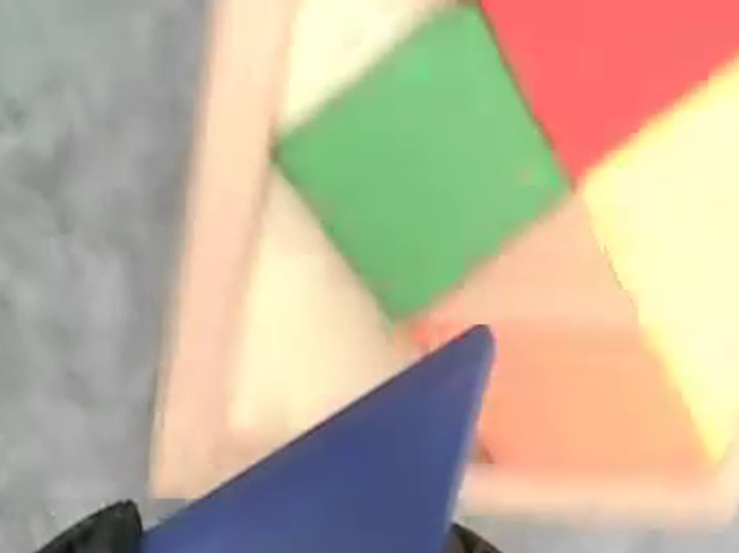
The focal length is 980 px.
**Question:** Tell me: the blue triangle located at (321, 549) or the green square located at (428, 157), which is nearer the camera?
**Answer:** the blue triangle

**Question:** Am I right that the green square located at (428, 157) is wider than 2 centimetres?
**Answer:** yes

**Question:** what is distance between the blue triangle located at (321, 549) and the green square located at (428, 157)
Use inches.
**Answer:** 2.7 inches

